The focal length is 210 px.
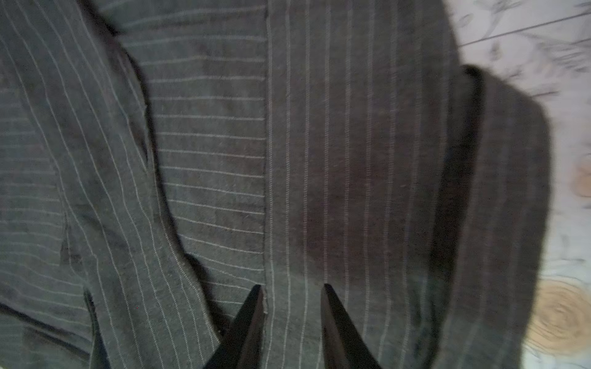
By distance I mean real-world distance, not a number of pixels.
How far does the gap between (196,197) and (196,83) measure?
0.074m

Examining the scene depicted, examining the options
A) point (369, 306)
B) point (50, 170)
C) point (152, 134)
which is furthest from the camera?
point (50, 170)

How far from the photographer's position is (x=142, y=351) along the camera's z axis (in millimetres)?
168

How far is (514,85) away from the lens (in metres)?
0.103

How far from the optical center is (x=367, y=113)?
114mm

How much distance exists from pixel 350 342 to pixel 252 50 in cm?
14.5

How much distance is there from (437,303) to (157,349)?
210mm

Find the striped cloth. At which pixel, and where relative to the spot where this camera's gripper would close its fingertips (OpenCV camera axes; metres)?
(224, 144), offset (-0.045, -0.073, 0.046)

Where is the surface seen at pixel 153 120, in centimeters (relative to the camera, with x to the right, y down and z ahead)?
(-10.3, -4.1, 15.2)

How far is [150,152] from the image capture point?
15.3 cm

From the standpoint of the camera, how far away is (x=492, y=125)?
99mm

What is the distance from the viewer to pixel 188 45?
14.0 cm

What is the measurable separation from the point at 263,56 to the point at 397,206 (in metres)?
0.116

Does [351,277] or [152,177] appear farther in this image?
[152,177]

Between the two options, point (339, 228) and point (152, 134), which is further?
point (152, 134)

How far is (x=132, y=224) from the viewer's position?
6.60 inches

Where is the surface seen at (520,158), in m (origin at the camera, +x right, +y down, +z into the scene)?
(0.107, -0.009, 0.097)

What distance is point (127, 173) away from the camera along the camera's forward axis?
0.532ft
